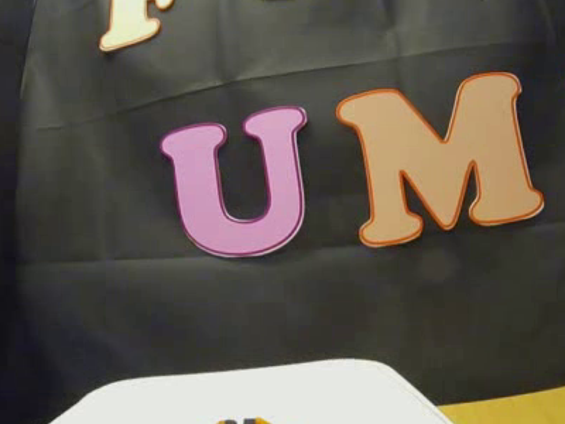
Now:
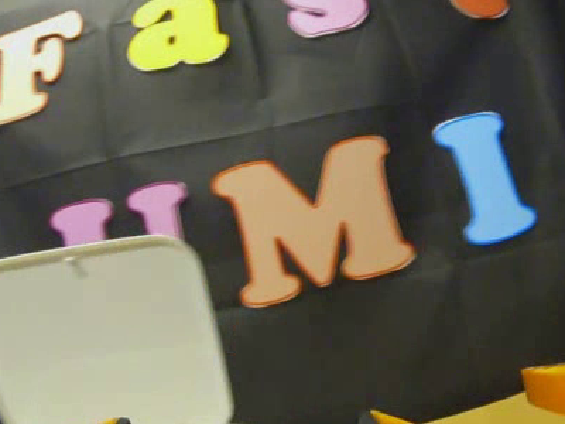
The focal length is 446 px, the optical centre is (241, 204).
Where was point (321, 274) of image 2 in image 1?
[446, 216]
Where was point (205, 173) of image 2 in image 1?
[328, 99]
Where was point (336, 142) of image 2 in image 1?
[467, 76]
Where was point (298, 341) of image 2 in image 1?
[418, 287]
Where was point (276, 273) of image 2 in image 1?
[398, 210]
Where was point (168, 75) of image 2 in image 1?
[289, 2]
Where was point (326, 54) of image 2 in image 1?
out of view
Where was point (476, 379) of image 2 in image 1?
out of view
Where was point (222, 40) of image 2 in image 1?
out of view
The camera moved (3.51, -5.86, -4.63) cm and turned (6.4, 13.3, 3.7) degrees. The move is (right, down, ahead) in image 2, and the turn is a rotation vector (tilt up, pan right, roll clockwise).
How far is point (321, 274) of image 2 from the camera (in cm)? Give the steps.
Match in image 1: (446, 216)
Lens distortion: too large to triangulate
Estimated depth ≈ 81.8 cm
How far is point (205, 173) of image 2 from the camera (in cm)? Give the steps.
Match in image 1: (328, 99)
Lens distortion: too large to triangulate
Estimated depth ≈ 86.9 cm
